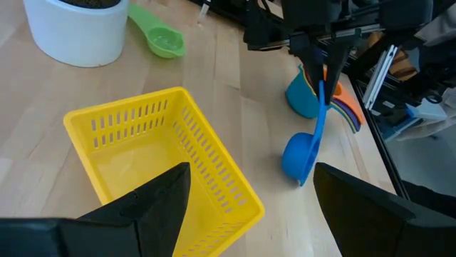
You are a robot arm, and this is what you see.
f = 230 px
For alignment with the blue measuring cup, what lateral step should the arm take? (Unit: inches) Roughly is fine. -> 3 inches to the right
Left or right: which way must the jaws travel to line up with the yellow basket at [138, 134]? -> Left
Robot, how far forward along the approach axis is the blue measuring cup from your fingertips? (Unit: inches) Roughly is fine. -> 7 inches
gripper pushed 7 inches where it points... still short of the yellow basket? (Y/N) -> N
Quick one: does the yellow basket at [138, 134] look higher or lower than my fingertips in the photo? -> Higher
